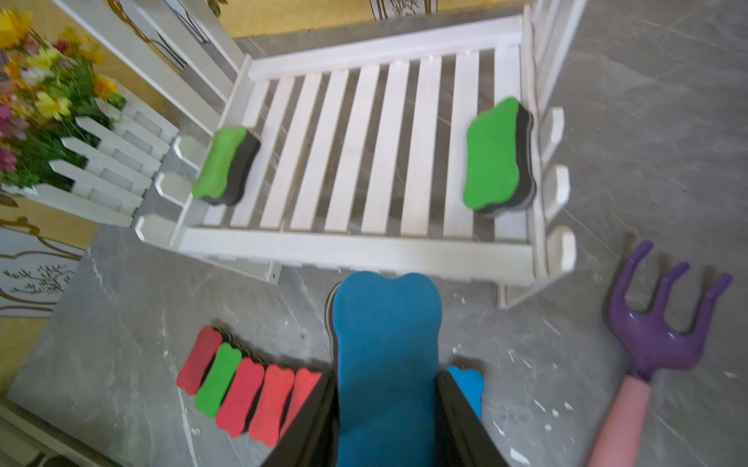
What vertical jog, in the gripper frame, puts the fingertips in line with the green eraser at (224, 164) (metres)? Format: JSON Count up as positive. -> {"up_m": 0.036}
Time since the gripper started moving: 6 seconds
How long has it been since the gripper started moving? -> 6 seconds
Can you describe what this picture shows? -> A gripper holds a blue block in front of a white slatted rack with two green blocks on it, with smaller red, green and blue blocks, a purple fork-shaped tool with a pink handle, and colourful flowers behind a little white fence around it on a grey surface.
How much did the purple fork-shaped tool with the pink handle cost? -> I can't tell what it cost from the photo.
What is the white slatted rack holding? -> Two green and dark grey sponge-like blocks are resting on the white slatted rack.
